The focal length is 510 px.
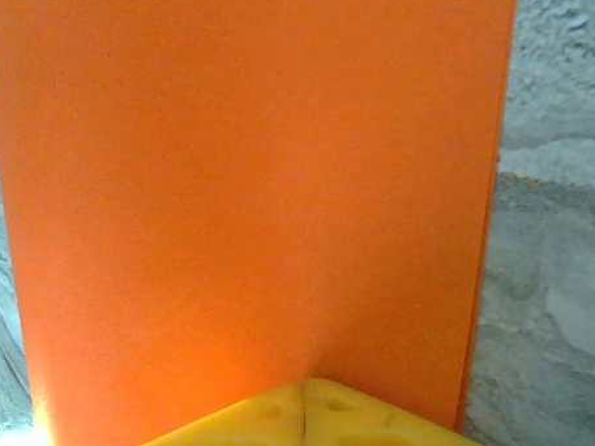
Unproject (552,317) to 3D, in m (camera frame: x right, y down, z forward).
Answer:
(0.034, 0.012, 0.067)

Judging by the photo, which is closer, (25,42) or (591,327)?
(591,327)

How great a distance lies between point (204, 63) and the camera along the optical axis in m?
0.09

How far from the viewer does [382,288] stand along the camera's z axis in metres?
0.08

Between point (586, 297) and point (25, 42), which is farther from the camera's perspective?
point (25, 42)

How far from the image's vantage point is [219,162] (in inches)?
3.56

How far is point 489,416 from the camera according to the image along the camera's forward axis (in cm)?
7.5

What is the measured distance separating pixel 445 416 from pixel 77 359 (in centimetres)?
10.7

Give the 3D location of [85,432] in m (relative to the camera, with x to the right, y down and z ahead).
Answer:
(-0.063, 0.062, 0.152)

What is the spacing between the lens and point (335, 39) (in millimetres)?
73

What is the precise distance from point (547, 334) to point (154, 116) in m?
0.08

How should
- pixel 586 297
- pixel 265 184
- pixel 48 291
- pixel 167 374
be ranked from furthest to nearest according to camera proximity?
pixel 48 291 > pixel 167 374 > pixel 265 184 > pixel 586 297

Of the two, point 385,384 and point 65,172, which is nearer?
point 385,384

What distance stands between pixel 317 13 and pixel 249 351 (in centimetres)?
6.2

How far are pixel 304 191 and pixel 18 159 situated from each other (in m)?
0.09

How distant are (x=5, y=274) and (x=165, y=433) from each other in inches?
3.16

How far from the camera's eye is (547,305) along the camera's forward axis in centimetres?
6.7

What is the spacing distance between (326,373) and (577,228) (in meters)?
0.05

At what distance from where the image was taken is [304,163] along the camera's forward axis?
0.08 metres

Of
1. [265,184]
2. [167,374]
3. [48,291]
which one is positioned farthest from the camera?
[48,291]

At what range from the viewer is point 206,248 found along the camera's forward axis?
9.8cm

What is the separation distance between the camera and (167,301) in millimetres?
109

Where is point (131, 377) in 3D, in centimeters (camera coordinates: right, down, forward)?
(-4.1, 3.8, 12.6)
